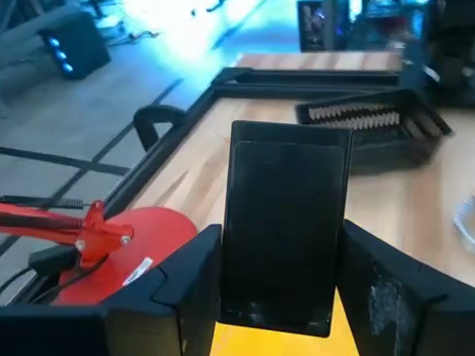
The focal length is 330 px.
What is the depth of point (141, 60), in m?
3.289
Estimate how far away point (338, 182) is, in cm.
9.2
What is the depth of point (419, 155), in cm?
36.9
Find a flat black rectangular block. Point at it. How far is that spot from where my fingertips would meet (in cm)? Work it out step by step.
Where the fingertips would meet: pixel (280, 235), depth ≈ 11.0 cm
Flat black rectangular block: pixel (288, 226), depth ≈ 9.3 cm
Ahead = object depth - fingertip depth = 9.3 - 11.0 = -1.7 cm
Right of the fingertips ≈ 0.1 cm
Down from the fingertips ≈ -0.5 cm
Total distance = sqrt(ahead^2 + right^2 + down^2) = sqrt((-1.7)^2 + 0.1^2 + (-0.5)^2) = 1.8 cm
